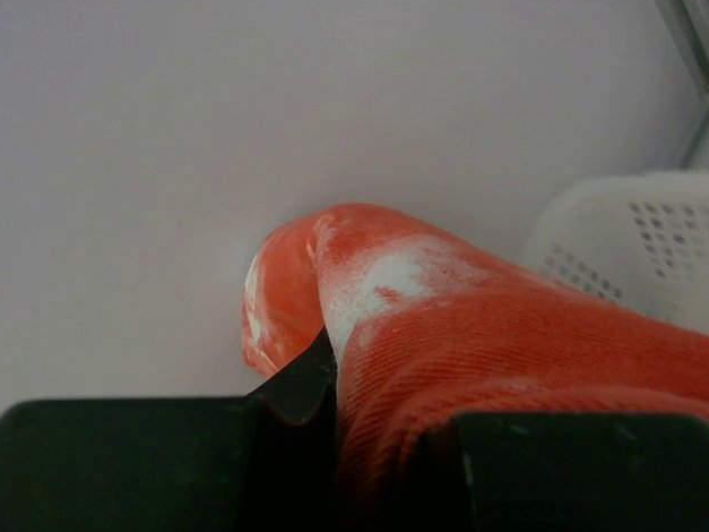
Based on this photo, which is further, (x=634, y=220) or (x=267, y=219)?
(x=634, y=220)

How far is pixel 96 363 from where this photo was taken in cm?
22.1

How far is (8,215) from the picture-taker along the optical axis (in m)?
0.191

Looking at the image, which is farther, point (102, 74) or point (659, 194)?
point (659, 194)

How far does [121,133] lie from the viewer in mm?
204

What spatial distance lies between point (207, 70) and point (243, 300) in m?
0.119

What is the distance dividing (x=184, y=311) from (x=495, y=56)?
257 mm

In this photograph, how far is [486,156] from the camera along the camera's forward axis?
312 mm

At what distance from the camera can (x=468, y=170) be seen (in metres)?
0.307

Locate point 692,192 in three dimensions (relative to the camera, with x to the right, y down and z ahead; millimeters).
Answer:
(205, -44, 261)

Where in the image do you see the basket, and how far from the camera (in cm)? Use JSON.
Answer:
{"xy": [639, 237], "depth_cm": 31.7}

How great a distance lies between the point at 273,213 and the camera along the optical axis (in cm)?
24.7

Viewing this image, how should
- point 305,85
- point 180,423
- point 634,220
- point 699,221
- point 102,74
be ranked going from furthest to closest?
point 634,220, point 699,221, point 305,85, point 102,74, point 180,423

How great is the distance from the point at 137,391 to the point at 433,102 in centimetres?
24.2

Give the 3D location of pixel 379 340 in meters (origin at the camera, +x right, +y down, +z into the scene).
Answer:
(0.005, 0.014, 0.081)

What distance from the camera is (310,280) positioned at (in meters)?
0.184

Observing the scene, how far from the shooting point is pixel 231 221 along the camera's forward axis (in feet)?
0.777

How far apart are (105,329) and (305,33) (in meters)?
0.184
